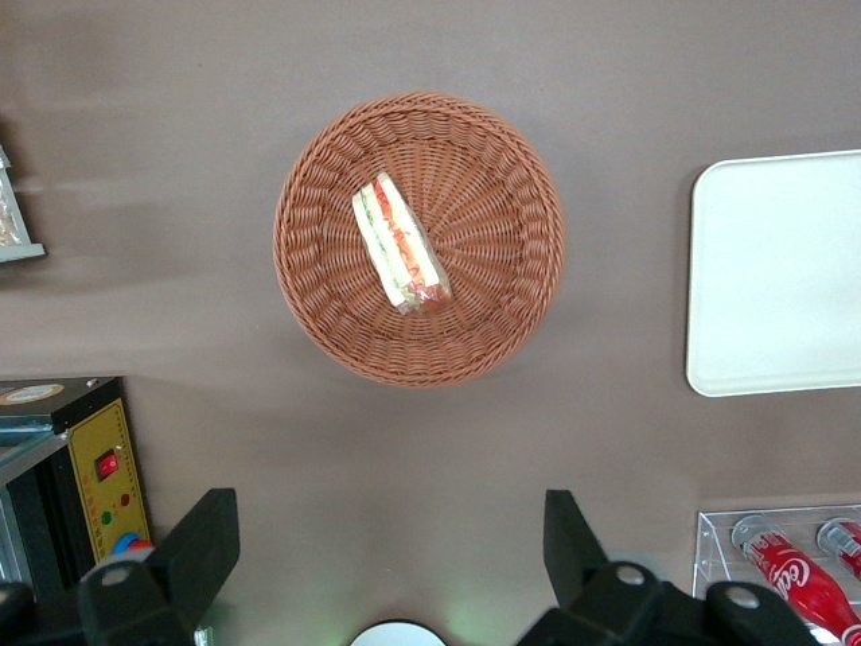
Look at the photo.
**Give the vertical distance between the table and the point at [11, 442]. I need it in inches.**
5.2 inches

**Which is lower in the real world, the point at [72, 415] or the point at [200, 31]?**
the point at [200, 31]

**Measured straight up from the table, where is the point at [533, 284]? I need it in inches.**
1.6 inches

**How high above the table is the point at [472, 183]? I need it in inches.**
0.6 inches

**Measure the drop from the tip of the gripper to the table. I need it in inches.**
17.2 inches

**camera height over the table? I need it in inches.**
22.9 inches

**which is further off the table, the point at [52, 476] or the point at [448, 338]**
the point at [52, 476]

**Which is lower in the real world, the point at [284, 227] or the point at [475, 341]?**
the point at [475, 341]

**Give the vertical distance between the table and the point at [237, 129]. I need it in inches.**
0.0 inches

